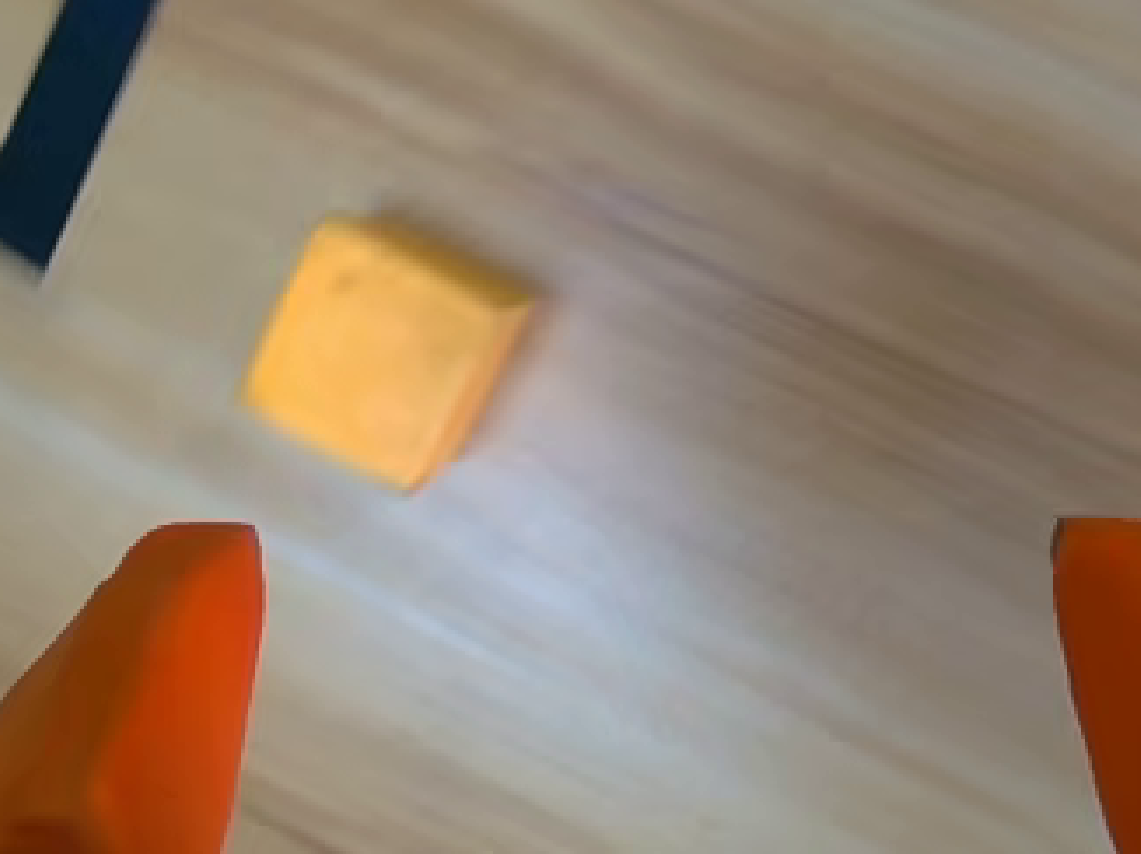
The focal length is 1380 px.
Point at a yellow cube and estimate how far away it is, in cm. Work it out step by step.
Position in the image: (390, 351)
Opposite edges: (280, 292), (492, 398)
Size in the image = √((492 - 280)² + (398 - 292)²) = 237 px
Actual size ≈ 4.7 cm
Distance = focal length × actual size / size in the image = 1380 × 4.7 / 237 = 27.4 cm
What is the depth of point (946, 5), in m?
0.271
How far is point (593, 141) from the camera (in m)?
0.284
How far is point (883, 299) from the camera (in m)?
0.283
